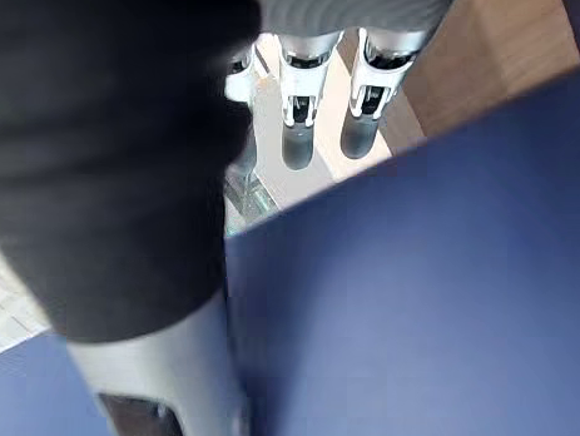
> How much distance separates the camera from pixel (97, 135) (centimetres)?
Approx. 4.5 centimetres.
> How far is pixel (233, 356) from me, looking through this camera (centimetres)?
Approx. 9.4 centimetres.
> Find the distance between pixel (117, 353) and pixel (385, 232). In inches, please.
Approx. 3.7 inches.
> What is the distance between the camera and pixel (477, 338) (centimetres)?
Approx. 10.6 centimetres.
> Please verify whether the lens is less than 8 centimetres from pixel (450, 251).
No.
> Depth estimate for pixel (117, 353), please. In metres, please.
Approx. 0.070 metres.
